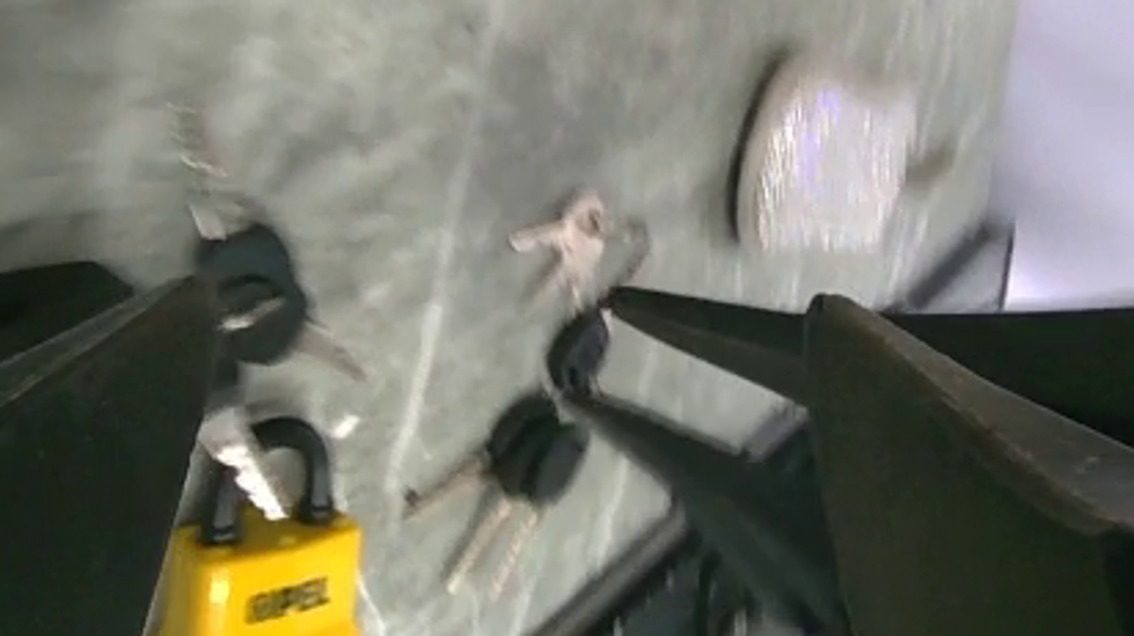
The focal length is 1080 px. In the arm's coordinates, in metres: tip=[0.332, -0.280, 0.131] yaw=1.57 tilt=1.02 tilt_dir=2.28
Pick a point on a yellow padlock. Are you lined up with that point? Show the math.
Yellow padlock: pixel (257, 590)
Going straight down, the gripper lands at: (91, 164)
Gap right in the picture ≈ 0.017 m
Gap up in the picture ≈ -0.104 m
Picture right, in the arm's axes = (cos(yaw), sin(yaw)) = (cos(1.57), sin(1.57)) = (0.001, 1.000)
Picture up, in the arm's axes = (-sin(yaw), cos(yaw)) = (-1.000, 0.001)
Move = gap right × picture right + gap up × picture up = 0.017 × (0.001, 1.000) + (-0.104) × (-1.000, 0.001) = (0.104, 0.017) m
New position = tip + move = (0.332, -0.280) + (0.104, 0.017) = (0.436, -0.263) m
Length of the move = √(0.104² + 0.017²) = 0.105 m
Lined up (within 0.02 m)? 0.105 ≥ 0.02, so no
